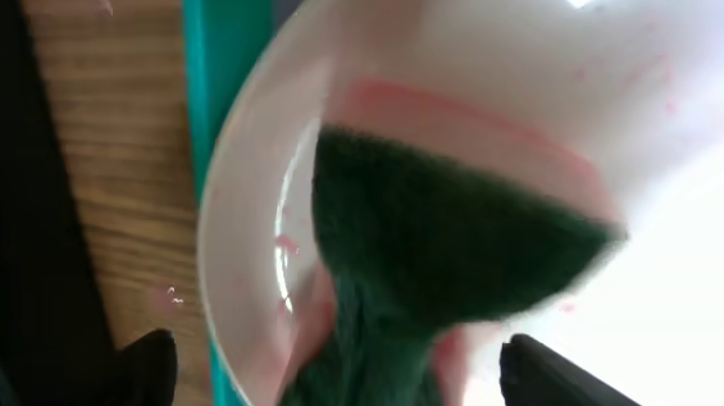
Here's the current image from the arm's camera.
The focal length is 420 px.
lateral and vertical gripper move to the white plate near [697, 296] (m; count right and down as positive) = (0.089, -0.008)
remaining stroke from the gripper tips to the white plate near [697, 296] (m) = 0.011
